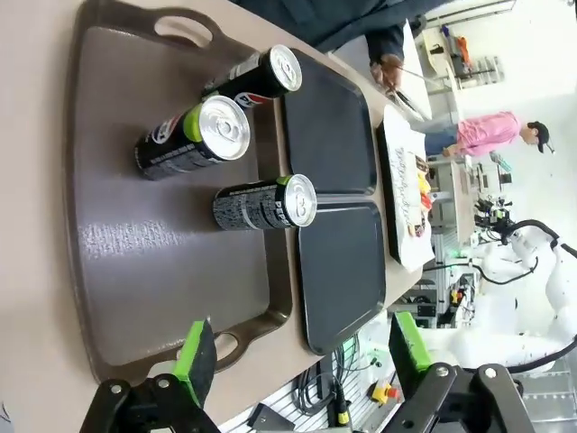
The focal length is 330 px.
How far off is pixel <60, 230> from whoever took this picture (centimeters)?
23.8 centimeters
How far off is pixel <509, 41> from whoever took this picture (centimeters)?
251.8 centimeters
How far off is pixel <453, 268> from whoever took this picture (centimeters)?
237.8 centimeters
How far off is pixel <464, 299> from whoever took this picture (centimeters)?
238.0 centimeters
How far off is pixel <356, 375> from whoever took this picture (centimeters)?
96.4 centimeters
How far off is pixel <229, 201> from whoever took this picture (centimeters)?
34.9 centimeters
